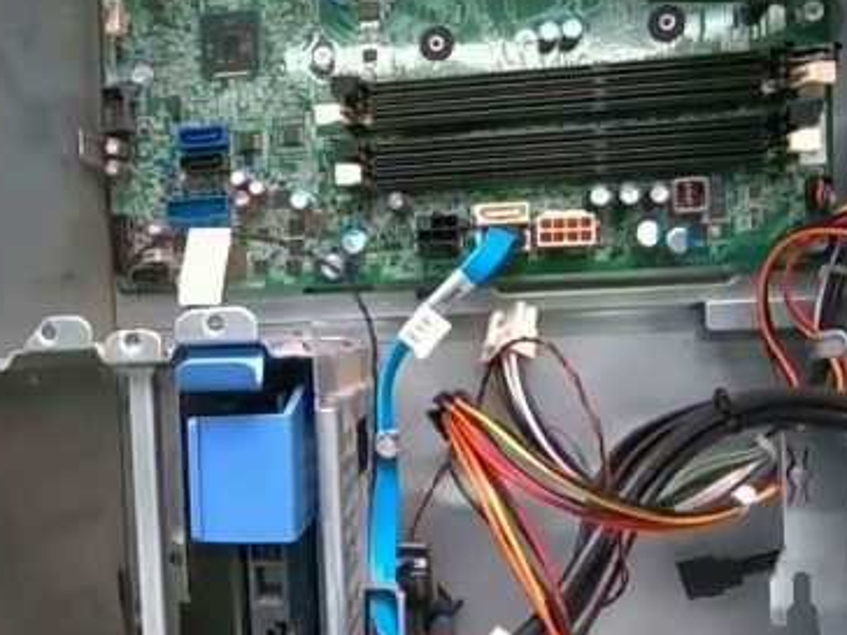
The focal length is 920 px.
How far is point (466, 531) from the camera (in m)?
0.33
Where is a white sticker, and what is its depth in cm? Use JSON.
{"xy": [205, 252], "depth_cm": 27.1}
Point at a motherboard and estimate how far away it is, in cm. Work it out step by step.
Pixel: (399, 26)
Edge pixels: (105, 46), (831, 46)
Apparent size = 831 - 105 = 726 px
Physical size ≈ 24.0 cm
Distance from the camera = focal length * physical size / apparent size = 920 * 24.0 / 726 = 30.4 cm
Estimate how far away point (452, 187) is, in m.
0.31
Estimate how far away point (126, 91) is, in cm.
32.3
